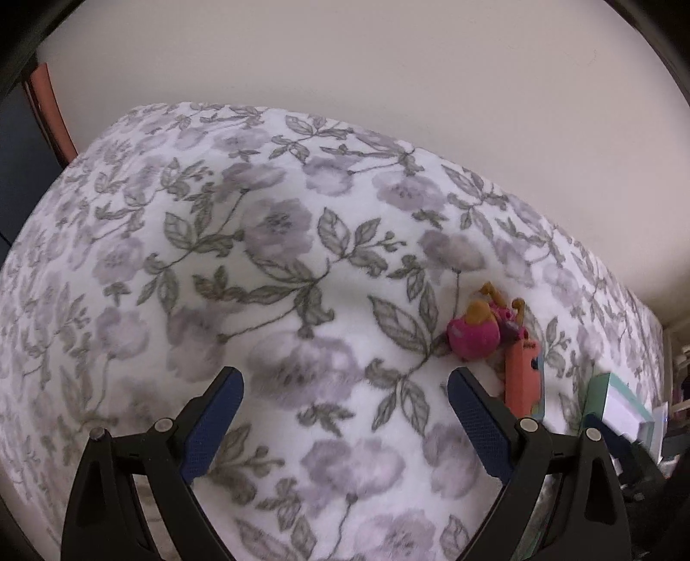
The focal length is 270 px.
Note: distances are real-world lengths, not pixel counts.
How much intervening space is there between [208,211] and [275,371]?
0.532 ft

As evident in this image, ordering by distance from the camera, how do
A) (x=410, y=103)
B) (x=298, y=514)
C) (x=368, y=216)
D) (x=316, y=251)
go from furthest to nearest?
(x=410, y=103) → (x=368, y=216) → (x=316, y=251) → (x=298, y=514)

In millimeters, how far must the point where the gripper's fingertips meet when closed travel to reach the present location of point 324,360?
51

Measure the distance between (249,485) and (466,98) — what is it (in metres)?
0.426

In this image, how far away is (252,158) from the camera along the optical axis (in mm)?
253

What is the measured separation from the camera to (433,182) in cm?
26.4

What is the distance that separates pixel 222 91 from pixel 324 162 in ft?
0.896

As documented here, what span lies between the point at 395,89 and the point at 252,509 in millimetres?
437

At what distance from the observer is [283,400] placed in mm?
164

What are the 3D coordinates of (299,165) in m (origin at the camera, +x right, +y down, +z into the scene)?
(-0.047, -0.138, 0.253)

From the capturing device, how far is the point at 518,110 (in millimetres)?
203

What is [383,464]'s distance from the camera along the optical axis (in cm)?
15.3

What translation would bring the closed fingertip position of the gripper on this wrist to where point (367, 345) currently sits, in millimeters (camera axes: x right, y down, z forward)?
(17, -1, 56)

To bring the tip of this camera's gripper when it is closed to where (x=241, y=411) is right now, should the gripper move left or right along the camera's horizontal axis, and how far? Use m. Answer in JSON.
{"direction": "left", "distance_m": 0.068}

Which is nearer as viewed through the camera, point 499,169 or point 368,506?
point 368,506

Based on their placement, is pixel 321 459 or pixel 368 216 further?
pixel 368 216

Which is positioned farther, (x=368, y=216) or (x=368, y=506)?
(x=368, y=216)

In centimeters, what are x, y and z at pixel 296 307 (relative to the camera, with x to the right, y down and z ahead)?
(-3.5, 0.7, 19.2)

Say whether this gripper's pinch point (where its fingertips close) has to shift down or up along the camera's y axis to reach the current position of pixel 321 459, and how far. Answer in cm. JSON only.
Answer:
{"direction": "down", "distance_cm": 7.2}

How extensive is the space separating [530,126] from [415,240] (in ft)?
0.738

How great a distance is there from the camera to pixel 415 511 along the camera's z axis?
13.9cm

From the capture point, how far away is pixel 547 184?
0.256 m

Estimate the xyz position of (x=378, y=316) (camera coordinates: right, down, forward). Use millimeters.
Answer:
(26, 14, 196)

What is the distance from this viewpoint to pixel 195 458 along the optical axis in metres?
0.062

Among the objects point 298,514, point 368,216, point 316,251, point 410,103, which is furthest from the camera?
point 410,103

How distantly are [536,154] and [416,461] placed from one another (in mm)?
362

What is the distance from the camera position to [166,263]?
0.632 feet
